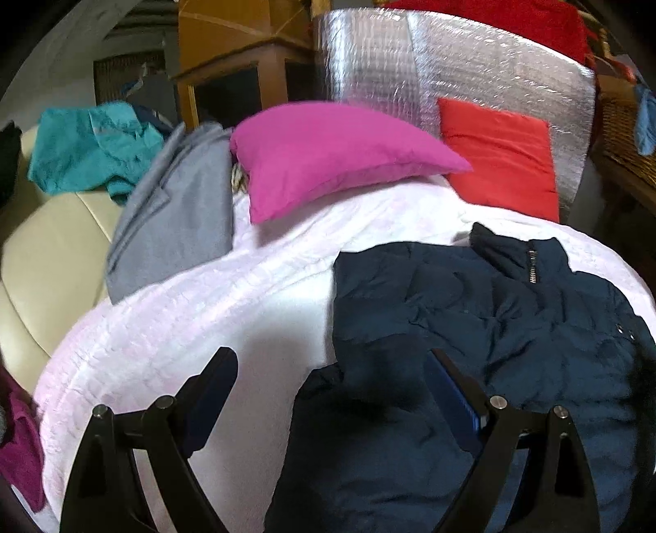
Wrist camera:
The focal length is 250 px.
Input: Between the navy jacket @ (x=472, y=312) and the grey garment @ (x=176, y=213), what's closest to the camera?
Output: The navy jacket
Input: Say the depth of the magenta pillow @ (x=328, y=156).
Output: About 32.5 cm
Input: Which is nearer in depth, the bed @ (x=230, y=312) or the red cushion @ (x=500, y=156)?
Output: The bed
